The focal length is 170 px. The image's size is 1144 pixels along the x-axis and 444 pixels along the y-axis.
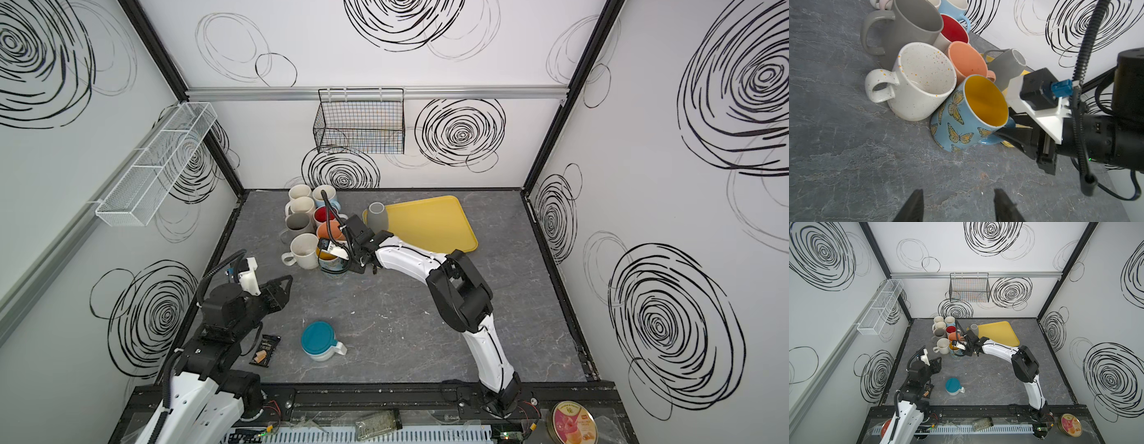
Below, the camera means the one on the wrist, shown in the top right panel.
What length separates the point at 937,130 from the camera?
28.0cm

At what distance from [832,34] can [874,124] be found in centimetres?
16.7

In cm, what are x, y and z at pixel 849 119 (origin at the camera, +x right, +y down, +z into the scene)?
(-16.7, 1.1, 23.1)

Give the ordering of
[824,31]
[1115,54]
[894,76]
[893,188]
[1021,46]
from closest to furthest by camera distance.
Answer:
[894,76] < [893,188] < [824,31] < [1021,46] < [1115,54]

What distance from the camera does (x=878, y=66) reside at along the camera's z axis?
0.962 feet

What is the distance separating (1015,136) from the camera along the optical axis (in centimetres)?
24.3

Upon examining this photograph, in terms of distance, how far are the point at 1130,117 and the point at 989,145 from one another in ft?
0.773

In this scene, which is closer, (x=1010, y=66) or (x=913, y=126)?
(x=913, y=126)

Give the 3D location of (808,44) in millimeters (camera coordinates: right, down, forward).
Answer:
(-243, -96, 238)

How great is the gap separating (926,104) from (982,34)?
1.571 ft

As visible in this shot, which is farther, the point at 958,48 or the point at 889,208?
the point at 958,48

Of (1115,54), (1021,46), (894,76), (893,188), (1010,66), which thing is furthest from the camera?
(1115,54)

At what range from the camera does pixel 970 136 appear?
24.4 centimetres

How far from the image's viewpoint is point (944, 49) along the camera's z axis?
32.7cm

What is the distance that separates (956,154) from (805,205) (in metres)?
0.206

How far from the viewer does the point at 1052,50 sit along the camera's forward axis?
69.3cm

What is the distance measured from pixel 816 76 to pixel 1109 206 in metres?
0.820

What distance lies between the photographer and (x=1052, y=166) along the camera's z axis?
22.2cm

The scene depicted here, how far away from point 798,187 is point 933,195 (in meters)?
0.162

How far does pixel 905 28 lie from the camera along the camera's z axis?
0.228 meters

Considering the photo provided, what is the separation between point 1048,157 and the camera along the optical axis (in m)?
0.214

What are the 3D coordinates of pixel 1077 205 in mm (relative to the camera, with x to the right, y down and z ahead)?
(295, 233, 471)

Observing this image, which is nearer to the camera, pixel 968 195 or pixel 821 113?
pixel 821 113
